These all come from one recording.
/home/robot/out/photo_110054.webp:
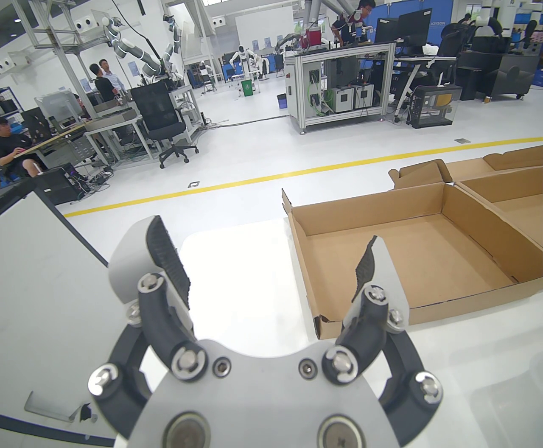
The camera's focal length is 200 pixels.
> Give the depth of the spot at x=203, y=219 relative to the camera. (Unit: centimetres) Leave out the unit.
181
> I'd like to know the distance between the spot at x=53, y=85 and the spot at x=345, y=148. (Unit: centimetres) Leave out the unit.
540
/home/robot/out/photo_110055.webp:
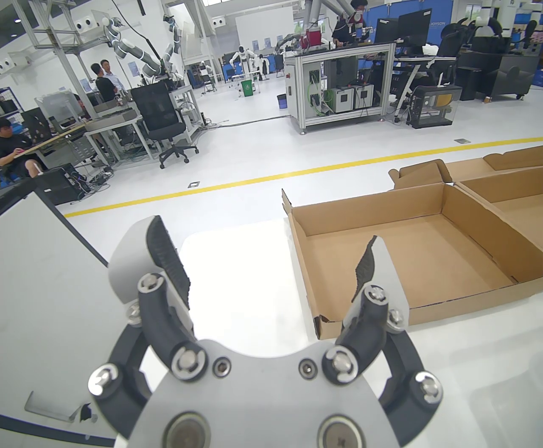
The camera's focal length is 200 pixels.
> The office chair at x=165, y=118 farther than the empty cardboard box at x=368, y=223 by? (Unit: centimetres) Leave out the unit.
244
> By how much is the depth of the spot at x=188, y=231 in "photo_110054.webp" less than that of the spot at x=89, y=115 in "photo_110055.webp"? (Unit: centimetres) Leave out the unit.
171
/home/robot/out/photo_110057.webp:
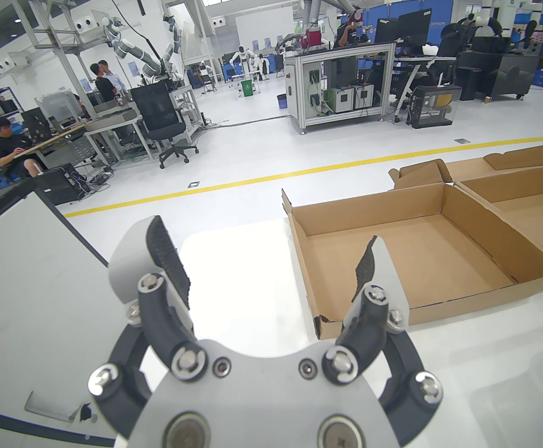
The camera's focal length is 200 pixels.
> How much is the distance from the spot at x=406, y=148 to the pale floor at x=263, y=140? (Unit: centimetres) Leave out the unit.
184
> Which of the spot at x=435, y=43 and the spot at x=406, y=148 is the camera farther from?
spot at x=435, y=43
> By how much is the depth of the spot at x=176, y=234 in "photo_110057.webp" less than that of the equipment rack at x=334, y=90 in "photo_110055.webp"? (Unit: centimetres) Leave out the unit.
101
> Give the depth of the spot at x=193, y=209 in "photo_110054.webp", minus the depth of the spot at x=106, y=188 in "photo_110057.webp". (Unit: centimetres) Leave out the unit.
-86
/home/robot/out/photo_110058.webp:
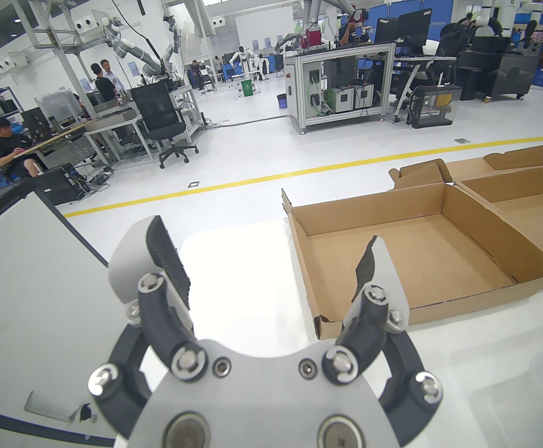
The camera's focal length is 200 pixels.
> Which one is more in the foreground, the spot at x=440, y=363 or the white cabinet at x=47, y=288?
spot at x=440, y=363
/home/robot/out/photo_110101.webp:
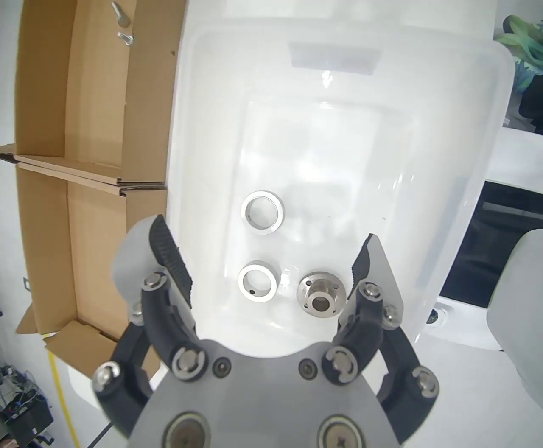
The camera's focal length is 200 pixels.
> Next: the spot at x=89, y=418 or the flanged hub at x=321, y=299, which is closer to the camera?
flanged hub at x=321, y=299
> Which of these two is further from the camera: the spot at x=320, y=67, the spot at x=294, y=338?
spot at x=294, y=338
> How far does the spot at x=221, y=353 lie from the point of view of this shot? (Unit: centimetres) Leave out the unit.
6
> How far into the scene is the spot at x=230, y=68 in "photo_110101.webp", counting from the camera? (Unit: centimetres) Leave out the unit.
22
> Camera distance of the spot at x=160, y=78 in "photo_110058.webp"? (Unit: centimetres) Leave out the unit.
319
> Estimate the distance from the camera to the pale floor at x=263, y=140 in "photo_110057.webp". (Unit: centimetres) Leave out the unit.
300
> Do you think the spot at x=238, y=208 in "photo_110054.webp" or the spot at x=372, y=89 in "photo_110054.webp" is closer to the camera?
spot at x=238, y=208 in "photo_110054.webp"
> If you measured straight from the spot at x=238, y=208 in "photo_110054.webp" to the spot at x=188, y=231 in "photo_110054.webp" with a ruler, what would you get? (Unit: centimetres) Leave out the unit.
48
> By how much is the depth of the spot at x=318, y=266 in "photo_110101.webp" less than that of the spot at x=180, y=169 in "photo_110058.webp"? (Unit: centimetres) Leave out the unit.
257
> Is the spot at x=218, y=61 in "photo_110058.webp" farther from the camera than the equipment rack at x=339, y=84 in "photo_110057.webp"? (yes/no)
yes
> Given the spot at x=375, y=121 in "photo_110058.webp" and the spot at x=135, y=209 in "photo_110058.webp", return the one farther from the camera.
spot at x=375, y=121 in "photo_110058.webp"
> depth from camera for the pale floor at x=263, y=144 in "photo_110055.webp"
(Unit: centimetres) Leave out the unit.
289
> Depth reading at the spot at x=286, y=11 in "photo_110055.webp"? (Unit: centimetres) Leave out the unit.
452
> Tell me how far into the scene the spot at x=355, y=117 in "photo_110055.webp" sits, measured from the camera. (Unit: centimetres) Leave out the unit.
309
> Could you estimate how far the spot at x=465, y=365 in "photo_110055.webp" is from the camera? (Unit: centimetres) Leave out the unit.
22
